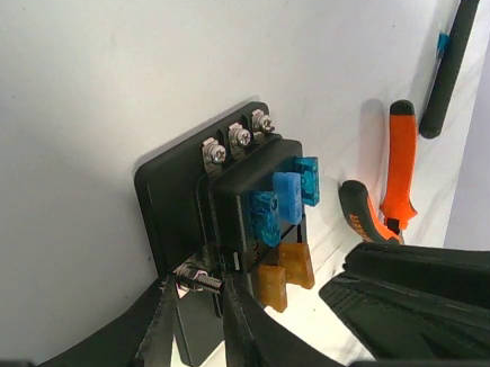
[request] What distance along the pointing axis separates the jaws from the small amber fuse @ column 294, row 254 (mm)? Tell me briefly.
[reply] 15mm from the fingertips.
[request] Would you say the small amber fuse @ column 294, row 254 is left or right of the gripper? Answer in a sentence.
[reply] That's right.
